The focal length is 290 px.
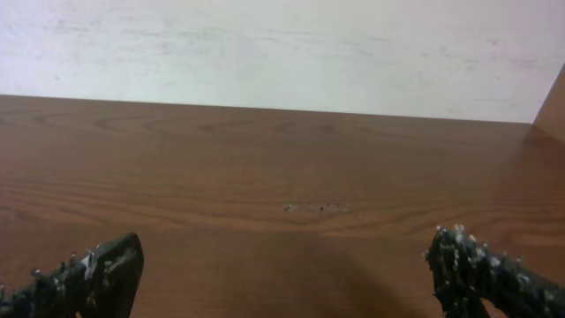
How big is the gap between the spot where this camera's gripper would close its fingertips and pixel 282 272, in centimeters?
19.8

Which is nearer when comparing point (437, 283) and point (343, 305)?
point (437, 283)

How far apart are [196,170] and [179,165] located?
0.028 meters

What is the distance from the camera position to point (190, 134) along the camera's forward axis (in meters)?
0.502

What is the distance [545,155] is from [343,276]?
48.4cm

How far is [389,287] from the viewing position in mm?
269

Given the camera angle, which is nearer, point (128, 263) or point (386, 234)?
point (128, 263)

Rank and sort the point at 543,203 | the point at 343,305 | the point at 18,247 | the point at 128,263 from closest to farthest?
the point at 128,263
the point at 343,305
the point at 18,247
the point at 543,203

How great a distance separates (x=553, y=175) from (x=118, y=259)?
60.4cm

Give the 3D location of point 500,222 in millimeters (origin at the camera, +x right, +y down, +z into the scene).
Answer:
(274, 80, 352)

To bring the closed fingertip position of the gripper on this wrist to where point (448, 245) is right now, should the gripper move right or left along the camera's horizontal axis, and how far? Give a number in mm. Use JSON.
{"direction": "right", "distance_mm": 51}

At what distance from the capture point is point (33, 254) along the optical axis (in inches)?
11.05

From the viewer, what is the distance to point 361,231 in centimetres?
32.8

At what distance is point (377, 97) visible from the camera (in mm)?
601

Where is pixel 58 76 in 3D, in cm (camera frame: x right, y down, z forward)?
(-45.5, -16.7, 58.4)

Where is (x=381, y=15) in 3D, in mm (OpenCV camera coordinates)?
(187, -261, 523)

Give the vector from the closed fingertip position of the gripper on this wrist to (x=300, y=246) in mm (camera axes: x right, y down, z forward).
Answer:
(22, 60, 210)

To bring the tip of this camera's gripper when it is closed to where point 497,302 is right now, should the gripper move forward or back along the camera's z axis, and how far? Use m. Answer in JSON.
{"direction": "back", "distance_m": 0.029}

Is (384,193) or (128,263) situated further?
(384,193)

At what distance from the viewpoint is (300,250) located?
301 mm

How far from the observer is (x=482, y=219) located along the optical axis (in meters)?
0.354

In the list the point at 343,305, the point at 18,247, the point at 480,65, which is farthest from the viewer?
the point at 480,65

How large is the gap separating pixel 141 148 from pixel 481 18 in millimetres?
646

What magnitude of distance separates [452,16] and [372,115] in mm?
228

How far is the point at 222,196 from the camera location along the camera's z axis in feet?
1.205

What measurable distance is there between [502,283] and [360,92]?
0.567m

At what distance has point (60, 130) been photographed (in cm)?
49.1
